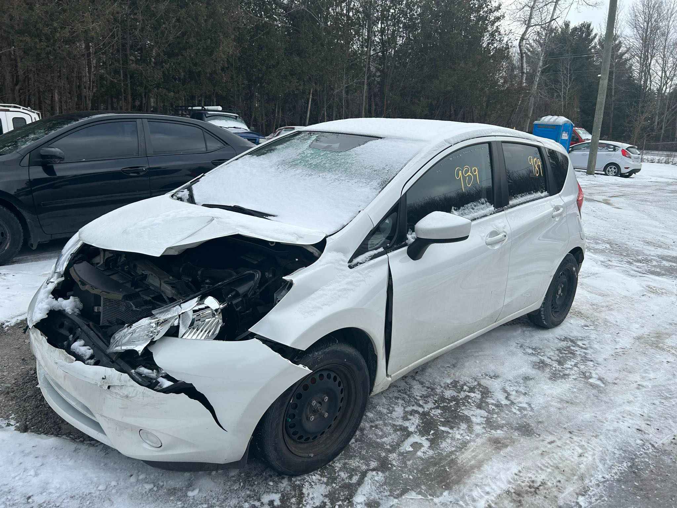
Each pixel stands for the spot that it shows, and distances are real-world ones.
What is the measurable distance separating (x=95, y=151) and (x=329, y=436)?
4.38 metres

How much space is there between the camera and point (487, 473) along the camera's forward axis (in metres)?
2.77

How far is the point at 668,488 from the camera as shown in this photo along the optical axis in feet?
9.05

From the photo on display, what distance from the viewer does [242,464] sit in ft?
7.78

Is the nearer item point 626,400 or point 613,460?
point 613,460

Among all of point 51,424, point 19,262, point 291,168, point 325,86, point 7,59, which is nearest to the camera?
point 51,424

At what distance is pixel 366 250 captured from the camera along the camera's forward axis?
276cm

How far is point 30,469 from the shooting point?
8.24 feet

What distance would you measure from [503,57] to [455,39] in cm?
282

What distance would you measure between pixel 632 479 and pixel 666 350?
199 centimetres

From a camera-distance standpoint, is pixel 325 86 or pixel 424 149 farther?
pixel 325 86

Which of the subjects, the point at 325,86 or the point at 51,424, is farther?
the point at 325,86

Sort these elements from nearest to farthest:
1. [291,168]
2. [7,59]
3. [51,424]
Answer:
[51,424], [291,168], [7,59]

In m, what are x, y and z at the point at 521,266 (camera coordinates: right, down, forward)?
(1.30, 0.09, 3.80)

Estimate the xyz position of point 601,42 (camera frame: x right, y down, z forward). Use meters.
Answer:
(24.73, -19.93, 50.19)

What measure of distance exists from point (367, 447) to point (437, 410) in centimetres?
62

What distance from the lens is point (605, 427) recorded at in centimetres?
327

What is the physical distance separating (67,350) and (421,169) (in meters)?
2.08

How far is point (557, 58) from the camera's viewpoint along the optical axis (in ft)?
148

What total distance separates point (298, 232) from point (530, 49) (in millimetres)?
34090

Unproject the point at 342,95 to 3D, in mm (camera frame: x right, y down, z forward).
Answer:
(190, -7309, 24531)

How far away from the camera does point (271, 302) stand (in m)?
2.62

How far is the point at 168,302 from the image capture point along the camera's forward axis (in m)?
2.63
